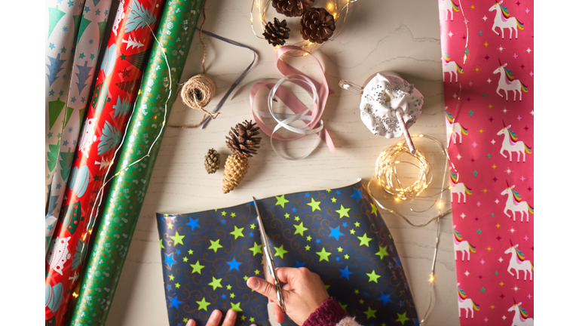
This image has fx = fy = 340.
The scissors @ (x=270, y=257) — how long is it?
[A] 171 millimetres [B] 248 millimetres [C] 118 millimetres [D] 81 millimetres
A
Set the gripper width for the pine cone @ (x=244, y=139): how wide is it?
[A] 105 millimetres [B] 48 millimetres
B
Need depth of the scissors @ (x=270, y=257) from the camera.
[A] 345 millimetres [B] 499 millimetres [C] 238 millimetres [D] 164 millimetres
B
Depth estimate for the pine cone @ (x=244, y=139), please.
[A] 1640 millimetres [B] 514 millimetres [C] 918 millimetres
B
